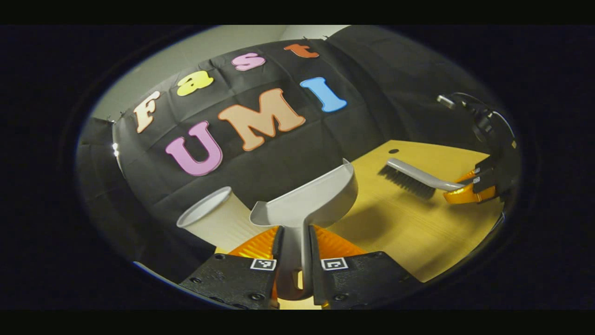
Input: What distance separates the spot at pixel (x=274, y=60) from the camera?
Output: ~51.0 cm
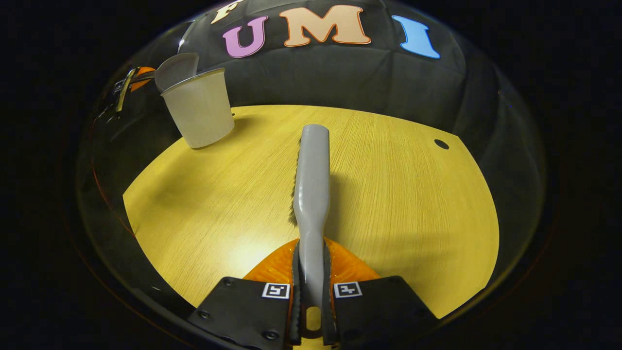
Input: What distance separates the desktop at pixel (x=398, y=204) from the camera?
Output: ~20.1 cm
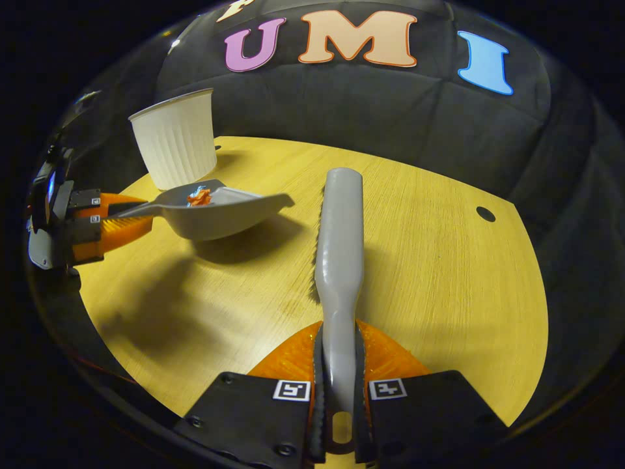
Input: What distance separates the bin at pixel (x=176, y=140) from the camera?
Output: ~32.6 cm
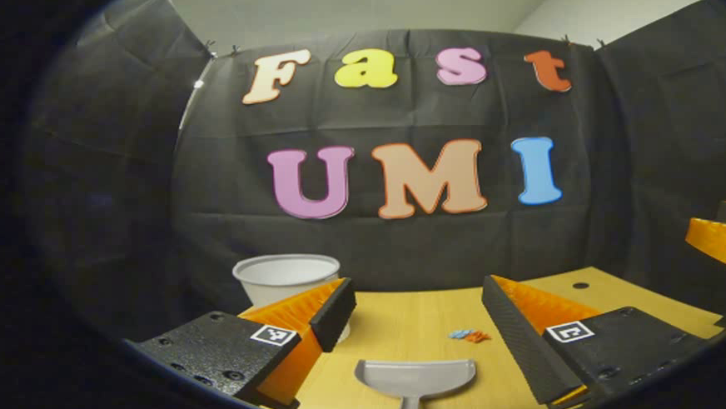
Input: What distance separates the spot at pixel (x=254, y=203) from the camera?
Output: ~78.6 cm
